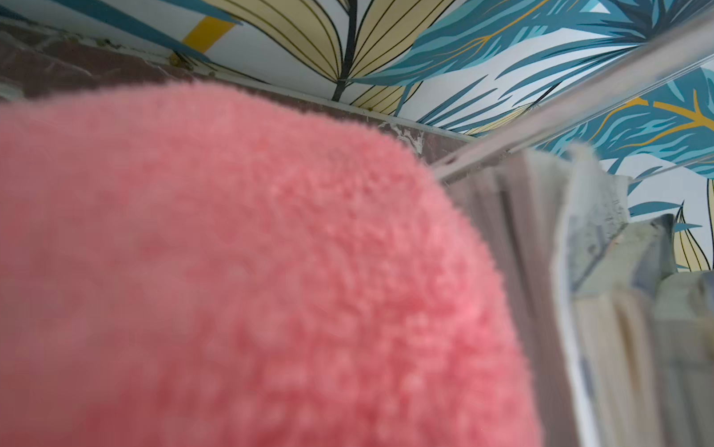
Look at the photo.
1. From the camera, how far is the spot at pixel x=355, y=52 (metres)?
0.298 m
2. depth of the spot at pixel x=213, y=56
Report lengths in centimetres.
25.4 cm
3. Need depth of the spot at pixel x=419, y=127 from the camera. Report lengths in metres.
0.447 m
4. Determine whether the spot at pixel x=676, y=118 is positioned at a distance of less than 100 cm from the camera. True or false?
true
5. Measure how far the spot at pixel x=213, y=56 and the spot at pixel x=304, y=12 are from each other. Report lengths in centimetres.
8.3 cm
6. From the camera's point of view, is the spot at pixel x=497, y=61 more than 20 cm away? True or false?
true
